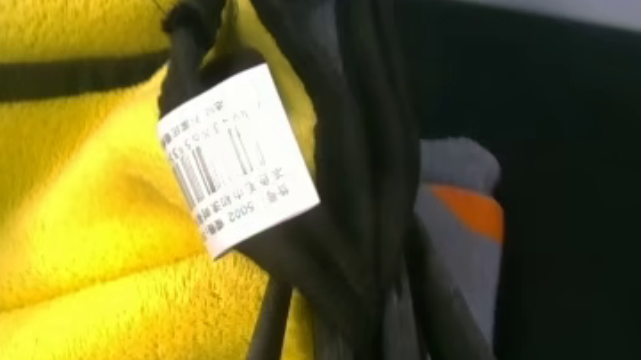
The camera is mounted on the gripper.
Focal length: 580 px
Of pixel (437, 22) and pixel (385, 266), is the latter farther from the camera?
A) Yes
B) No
B)
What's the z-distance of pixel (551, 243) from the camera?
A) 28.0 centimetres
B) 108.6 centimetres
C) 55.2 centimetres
A)
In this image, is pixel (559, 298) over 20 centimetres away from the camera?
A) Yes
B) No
A)
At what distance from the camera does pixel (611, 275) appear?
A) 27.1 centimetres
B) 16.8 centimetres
A)
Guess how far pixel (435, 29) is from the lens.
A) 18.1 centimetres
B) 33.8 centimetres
B)
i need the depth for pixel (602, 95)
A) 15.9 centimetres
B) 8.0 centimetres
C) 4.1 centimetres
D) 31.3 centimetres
D)
